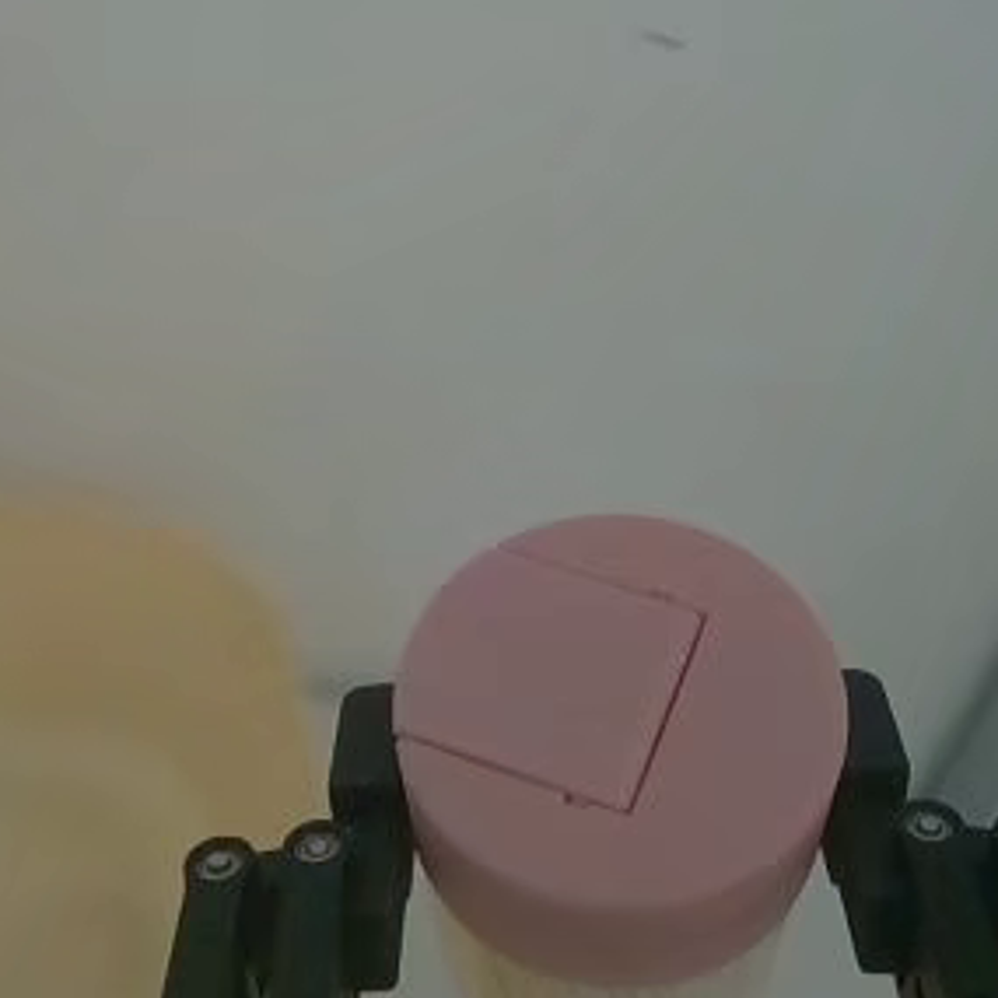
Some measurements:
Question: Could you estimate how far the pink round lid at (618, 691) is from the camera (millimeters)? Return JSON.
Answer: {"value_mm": 158}

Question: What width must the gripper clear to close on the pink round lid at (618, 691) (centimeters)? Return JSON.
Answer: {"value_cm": 5.0}

